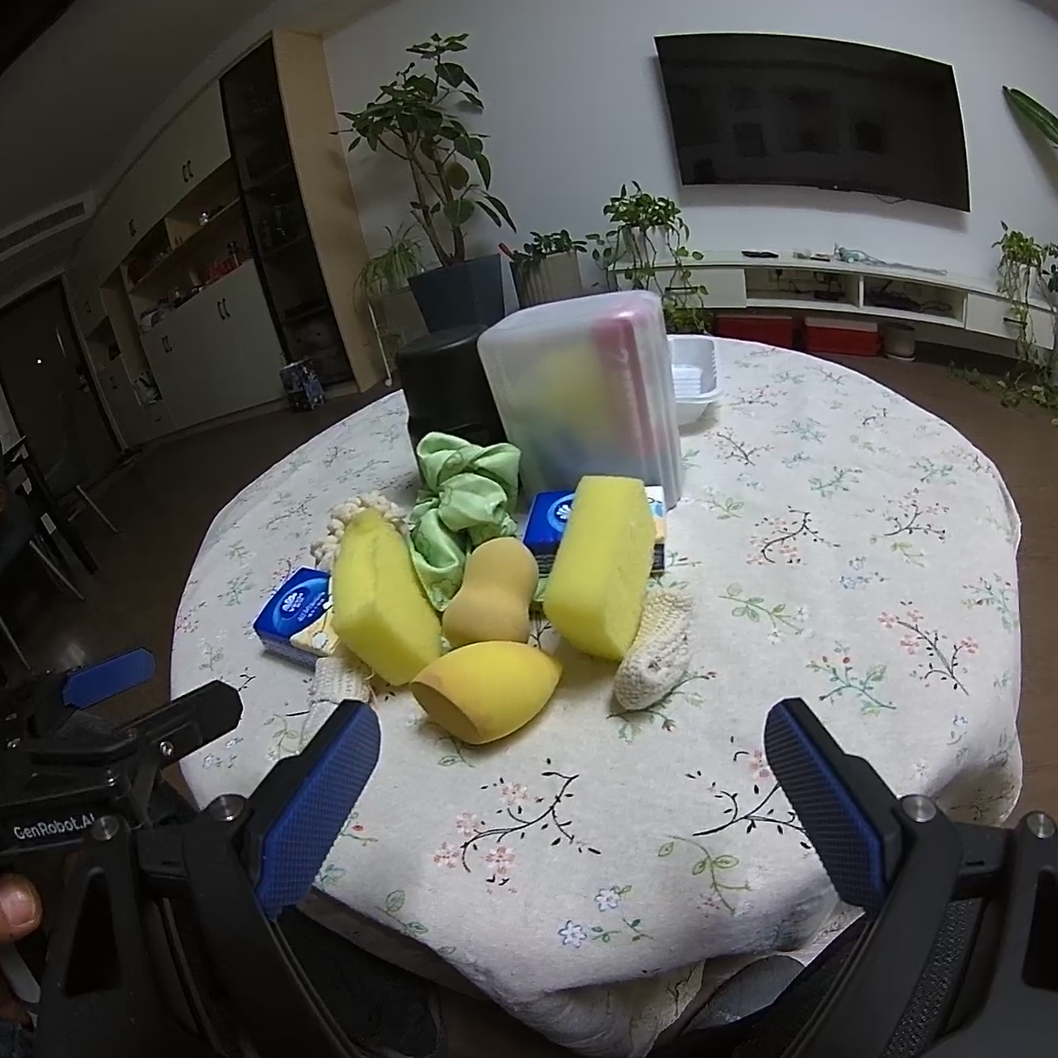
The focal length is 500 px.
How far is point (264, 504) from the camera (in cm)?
41.7
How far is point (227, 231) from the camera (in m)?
2.008
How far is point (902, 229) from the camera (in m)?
1.417
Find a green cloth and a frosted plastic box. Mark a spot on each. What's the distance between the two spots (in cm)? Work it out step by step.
Green cloth: at (462, 509), depth ≈ 23.9 cm
Frosted plastic box: at (579, 376), depth ≈ 25.2 cm
Gap across the image ≈ 9.3 cm
Depth gap = 25.2 - 23.9 = 1.3 cm
Straight-line distance = √(gap across the image² + depth gap²) = √(9.3² + 1.3²) = 9.4 cm
